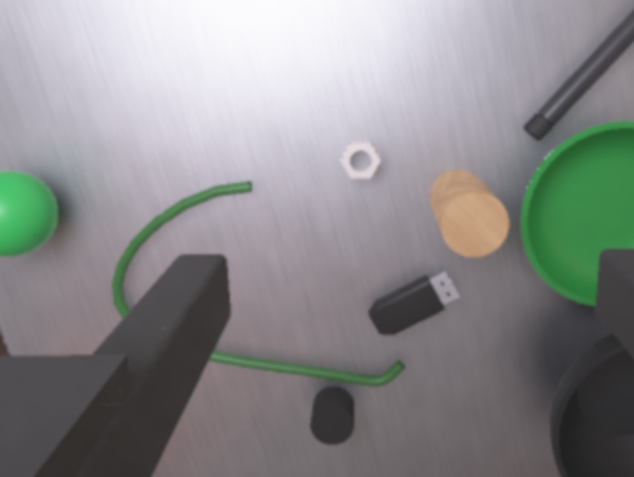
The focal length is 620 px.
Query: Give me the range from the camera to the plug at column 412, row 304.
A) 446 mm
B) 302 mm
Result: B)
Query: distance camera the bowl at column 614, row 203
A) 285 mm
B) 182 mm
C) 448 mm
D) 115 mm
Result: A)
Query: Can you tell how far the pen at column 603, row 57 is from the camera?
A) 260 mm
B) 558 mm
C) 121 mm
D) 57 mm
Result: A)
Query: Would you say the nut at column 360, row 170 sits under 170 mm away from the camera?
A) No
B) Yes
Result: A)
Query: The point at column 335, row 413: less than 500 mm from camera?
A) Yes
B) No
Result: A)
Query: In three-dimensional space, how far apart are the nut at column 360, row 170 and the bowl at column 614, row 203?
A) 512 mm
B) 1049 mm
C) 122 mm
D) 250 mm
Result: C)
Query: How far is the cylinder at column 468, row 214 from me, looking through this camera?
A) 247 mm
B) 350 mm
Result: A)
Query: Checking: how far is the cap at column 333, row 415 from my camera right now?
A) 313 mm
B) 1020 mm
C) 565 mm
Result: A)
